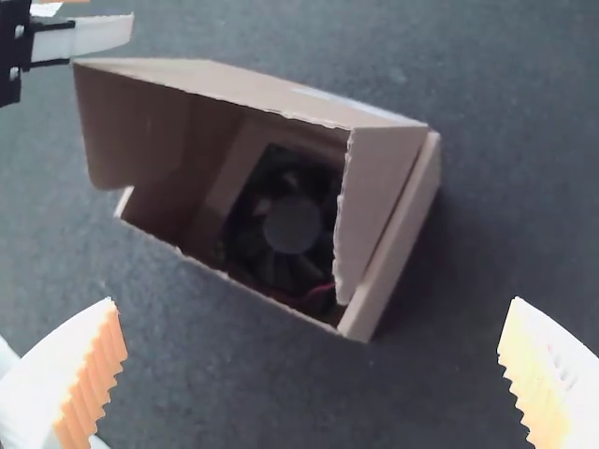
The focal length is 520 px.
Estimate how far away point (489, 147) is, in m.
0.36
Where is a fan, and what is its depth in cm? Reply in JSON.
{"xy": [292, 224], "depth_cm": 35.5}
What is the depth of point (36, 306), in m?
0.43
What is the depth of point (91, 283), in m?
0.42
